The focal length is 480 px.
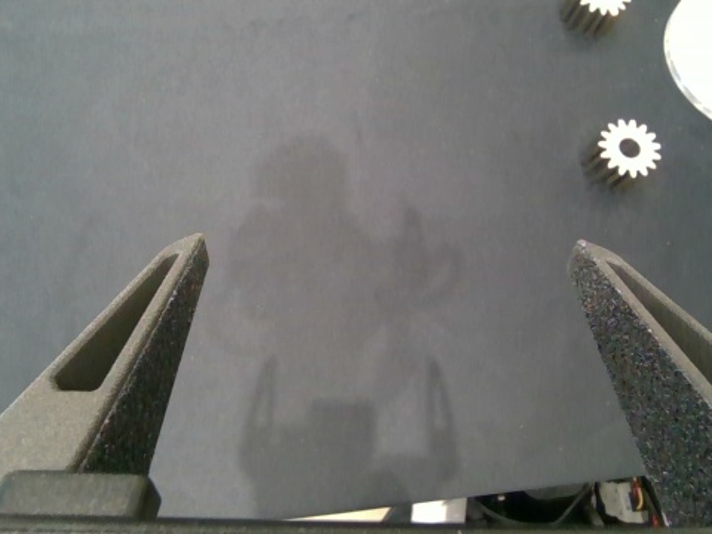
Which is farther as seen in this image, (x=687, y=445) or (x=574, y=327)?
(x=574, y=327)

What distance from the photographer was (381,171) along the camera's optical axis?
0.332m

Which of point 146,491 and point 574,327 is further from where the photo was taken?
point 574,327

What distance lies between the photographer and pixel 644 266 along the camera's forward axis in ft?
1.074

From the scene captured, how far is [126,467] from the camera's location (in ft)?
0.256

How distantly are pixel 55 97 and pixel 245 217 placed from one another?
0.162m

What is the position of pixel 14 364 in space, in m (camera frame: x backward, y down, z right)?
(-0.290, 0.060, -0.211)

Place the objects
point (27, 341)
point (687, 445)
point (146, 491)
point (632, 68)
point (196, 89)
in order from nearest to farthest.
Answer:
1. point (146, 491)
2. point (687, 445)
3. point (27, 341)
4. point (196, 89)
5. point (632, 68)

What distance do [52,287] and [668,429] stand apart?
330mm

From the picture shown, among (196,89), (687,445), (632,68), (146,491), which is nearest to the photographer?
(146,491)

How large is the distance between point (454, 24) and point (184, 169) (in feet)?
0.745

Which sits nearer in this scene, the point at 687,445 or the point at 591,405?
the point at 687,445

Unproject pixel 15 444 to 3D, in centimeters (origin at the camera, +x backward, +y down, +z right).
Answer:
(-6.6, 2.5, -4.8)

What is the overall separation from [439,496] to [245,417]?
0.416ft

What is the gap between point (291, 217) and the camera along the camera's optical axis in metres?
0.322

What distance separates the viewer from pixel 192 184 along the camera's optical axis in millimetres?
322

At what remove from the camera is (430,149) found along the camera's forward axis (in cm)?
33.8

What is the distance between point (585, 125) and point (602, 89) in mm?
34

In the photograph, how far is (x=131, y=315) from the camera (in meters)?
0.094

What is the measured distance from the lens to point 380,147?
1.103ft

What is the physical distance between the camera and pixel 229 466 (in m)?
0.287

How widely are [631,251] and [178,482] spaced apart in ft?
1.074

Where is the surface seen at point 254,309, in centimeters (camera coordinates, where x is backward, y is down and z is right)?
(-30.7, 2.7, -6.5)
